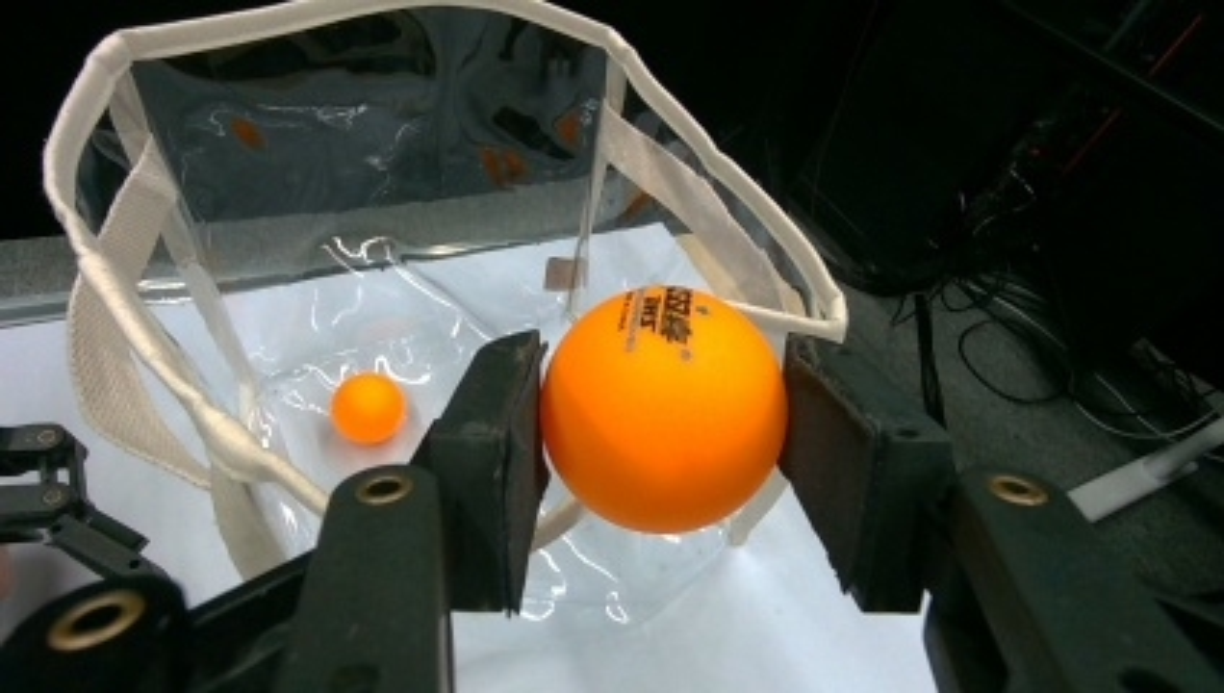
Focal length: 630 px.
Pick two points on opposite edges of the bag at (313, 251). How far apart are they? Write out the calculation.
Actual span ≈ 23.4 cm
Edge pixels: (71, 350), (678, 104)
Span in pixels = √((678 − 71)² + (350 − 104)²) = 655 px
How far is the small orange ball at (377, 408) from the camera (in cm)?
33.6
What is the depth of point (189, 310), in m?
0.400
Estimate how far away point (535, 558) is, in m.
0.340
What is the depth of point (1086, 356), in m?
1.430
